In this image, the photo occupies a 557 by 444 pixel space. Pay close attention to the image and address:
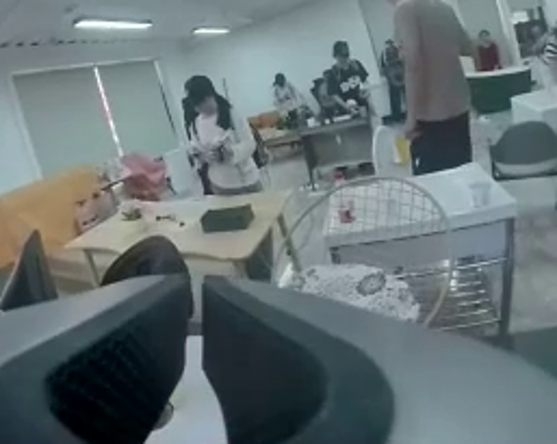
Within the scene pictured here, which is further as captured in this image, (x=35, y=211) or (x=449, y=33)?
(x=35, y=211)

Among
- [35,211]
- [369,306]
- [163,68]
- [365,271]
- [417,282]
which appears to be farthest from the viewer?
[163,68]

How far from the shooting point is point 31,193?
312.8 centimetres

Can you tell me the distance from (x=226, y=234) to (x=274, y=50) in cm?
430.0

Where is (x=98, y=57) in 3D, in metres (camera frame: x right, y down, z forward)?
(-2.813, -2.505, 4.158)

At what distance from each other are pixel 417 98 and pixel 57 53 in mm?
4555

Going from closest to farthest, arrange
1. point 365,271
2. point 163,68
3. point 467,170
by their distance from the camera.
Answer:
point 365,271 → point 467,170 → point 163,68

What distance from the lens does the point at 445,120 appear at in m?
1.724

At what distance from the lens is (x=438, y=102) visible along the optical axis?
167.6 cm

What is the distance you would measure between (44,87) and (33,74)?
0.239m

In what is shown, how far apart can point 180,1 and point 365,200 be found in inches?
146.42

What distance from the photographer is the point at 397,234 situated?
1.203m

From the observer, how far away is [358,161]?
3.624m

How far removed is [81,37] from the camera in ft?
11.982

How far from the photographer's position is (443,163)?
72.67 inches

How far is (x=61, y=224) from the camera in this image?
3.549 m

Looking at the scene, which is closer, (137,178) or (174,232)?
(174,232)

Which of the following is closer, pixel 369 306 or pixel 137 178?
pixel 369 306

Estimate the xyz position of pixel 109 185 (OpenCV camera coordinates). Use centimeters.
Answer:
(-219.6, -39.8, 392.6)

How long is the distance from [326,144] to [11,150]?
381.4cm

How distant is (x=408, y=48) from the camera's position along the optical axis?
1575mm

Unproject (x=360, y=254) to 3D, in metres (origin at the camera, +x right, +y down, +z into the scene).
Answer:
(0.303, 0.124, 1.267)

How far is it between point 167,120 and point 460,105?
17.276 ft
